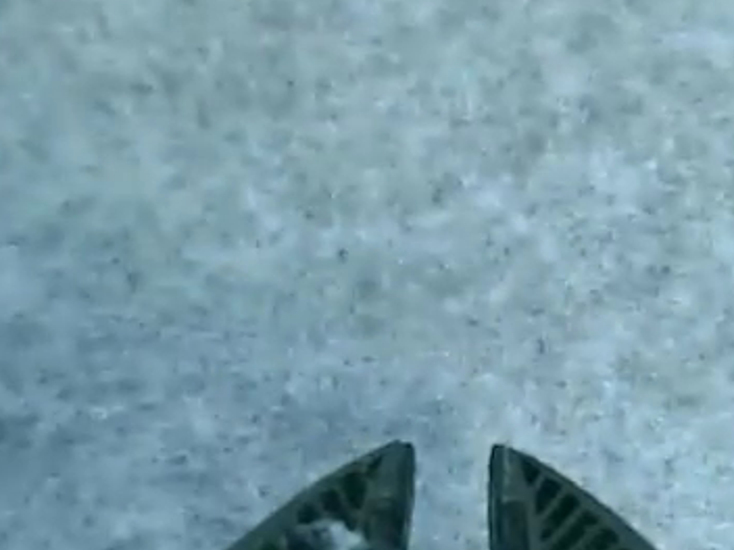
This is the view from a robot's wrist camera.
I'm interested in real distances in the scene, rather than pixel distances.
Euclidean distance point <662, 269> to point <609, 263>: 10 mm
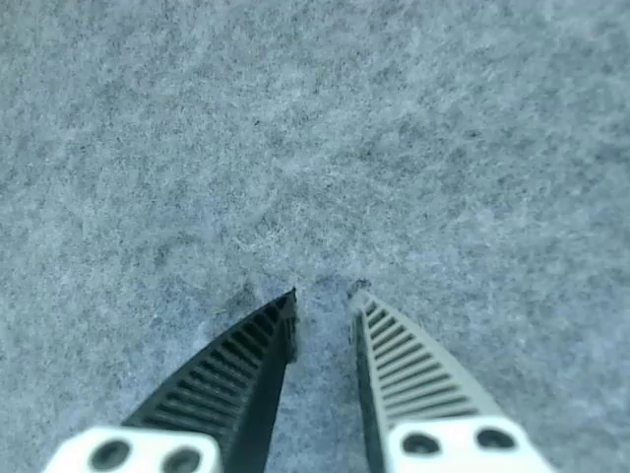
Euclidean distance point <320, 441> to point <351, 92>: 103 mm
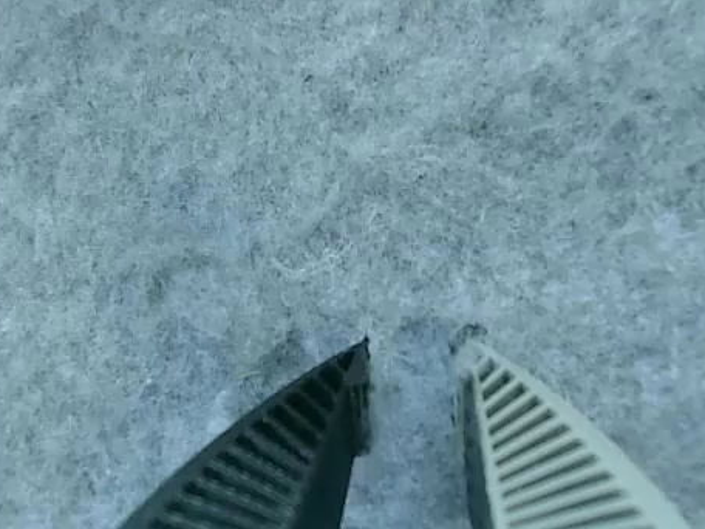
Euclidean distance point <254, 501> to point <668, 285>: 72 mm
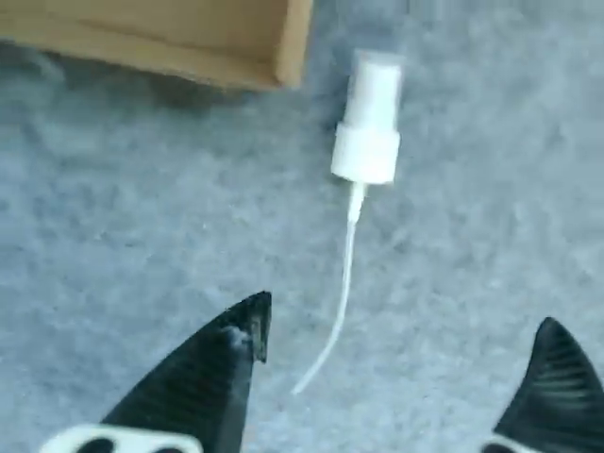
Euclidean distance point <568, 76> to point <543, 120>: 16 mm
